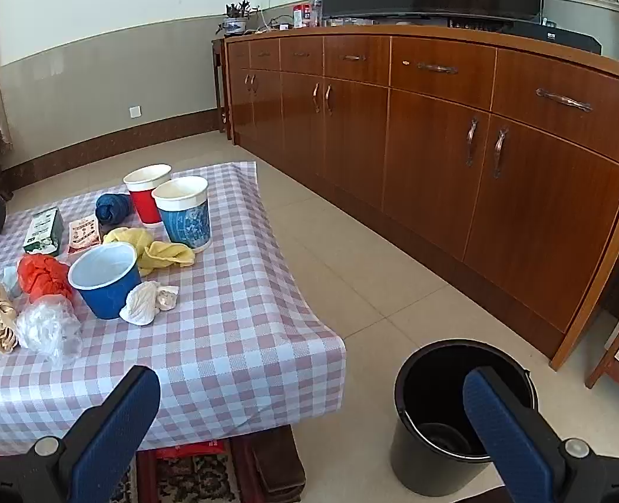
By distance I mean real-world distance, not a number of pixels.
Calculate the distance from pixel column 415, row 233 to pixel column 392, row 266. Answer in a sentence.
Measured point to point, pixel column 415, row 233 and pixel column 392, row 266 are 0.134m apart.

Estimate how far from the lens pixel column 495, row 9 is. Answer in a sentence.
The camera is separated from pixel column 495, row 9 by 0.846m.

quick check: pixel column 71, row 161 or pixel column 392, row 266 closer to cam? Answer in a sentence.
Checking pixel column 71, row 161 against pixel column 392, row 266, the one with less depth is pixel column 392, row 266.

